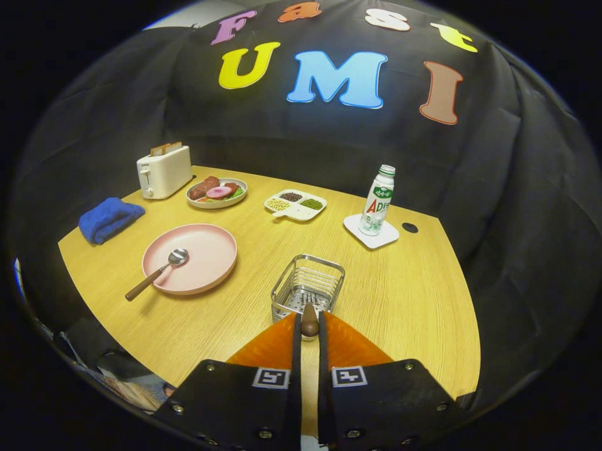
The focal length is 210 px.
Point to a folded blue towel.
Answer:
[109, 218]

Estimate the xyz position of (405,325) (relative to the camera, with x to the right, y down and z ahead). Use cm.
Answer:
(17.1, 18.9, 26.9)

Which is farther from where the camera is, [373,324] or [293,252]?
[293,252]

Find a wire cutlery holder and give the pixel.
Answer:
(308,283)

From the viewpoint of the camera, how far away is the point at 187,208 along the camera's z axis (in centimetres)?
57.1

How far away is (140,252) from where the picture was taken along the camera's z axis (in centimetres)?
37.1

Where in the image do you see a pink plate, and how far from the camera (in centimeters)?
(212, 250), 40.6 centimeters

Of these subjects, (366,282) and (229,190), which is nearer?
(366,282)

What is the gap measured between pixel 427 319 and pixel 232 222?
1.684 feet

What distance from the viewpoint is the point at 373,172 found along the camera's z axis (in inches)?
26.25

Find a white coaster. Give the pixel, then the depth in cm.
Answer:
(370, 232), 48.7 cm

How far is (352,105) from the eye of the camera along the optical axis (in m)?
0.554

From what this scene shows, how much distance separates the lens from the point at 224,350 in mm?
220

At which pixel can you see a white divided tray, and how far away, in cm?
(295, 203), 59.5 cm

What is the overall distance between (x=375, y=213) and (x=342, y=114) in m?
0.420

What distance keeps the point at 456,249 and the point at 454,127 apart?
520 mm

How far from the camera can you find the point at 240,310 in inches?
11.44

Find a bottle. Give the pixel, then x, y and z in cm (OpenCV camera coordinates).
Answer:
(378, 200), at (17.1, -6.6, 43.0)

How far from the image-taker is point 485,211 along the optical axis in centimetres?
50.6

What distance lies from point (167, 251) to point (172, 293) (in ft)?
0.479

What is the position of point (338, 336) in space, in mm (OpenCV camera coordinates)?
(21, 74, 102)

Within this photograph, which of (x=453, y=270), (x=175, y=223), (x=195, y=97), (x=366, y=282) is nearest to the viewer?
(x=366, y=282)

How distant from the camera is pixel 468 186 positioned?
53.0 cm
